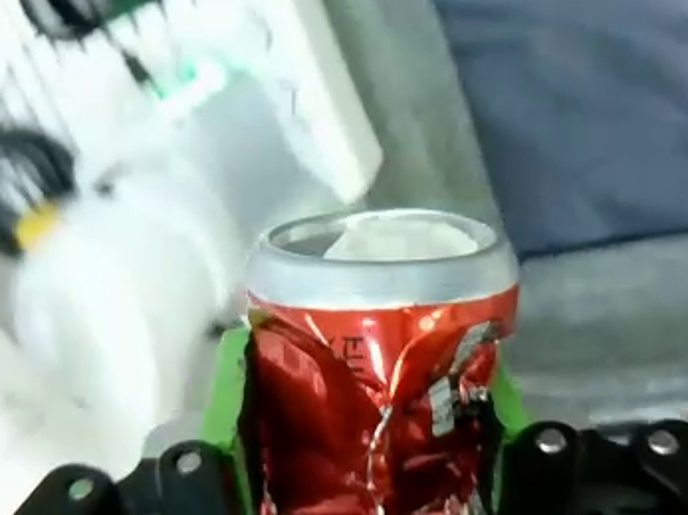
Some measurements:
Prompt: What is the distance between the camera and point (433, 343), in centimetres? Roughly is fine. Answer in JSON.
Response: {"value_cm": 12}

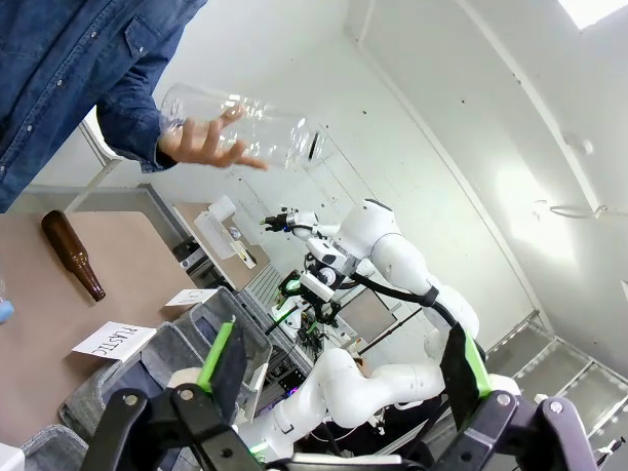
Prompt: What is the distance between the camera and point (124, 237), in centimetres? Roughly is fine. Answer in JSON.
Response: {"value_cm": 88}

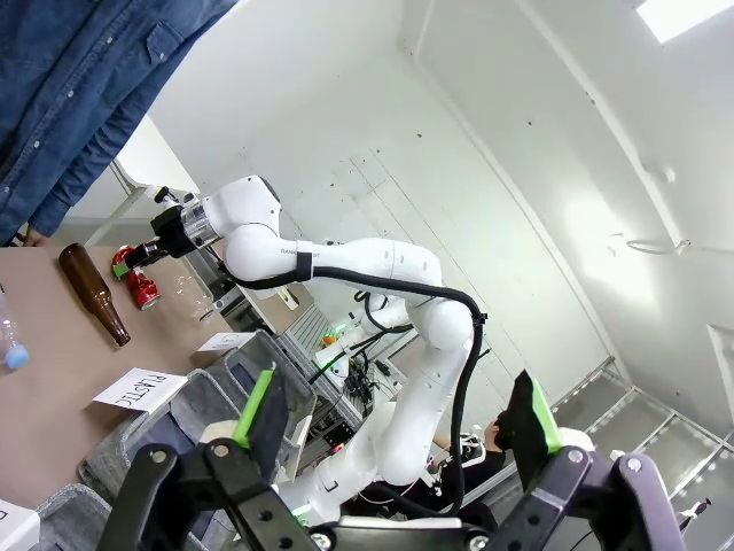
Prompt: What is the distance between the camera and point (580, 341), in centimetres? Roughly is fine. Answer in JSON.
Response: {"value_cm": 324}

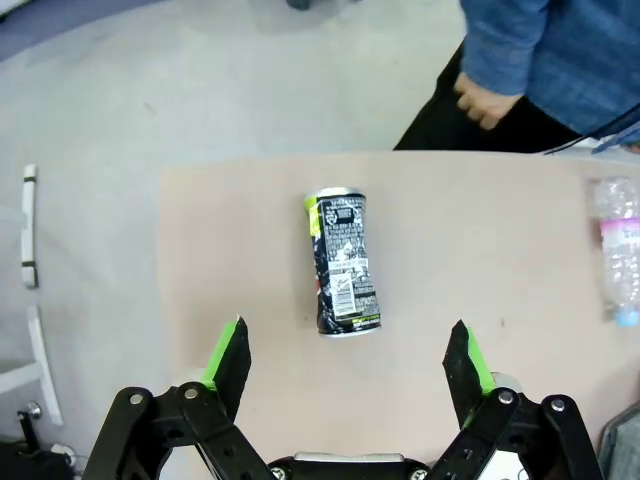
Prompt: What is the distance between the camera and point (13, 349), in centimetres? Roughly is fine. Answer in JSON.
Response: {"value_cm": 105}

